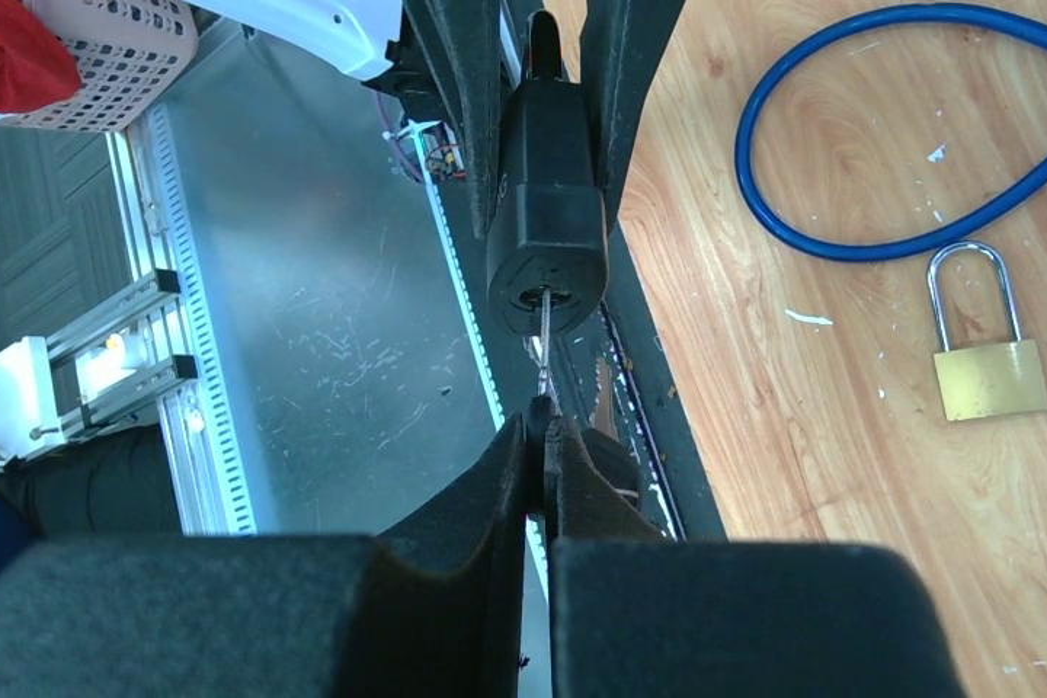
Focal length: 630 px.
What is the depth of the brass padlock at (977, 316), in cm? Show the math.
True size: about 11.4 cm
Endpoints: (961, 242), (999, 415)
Apparent size = sqrt((999 - 961)^2 + (415 - 242)^2) = 177 px
Depth = focal length * true size / apparent size = 630 * 11.4 / 177 = 40.6 cm
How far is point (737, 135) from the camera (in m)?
0.47
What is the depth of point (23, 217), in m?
2.49
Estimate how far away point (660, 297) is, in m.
0.50
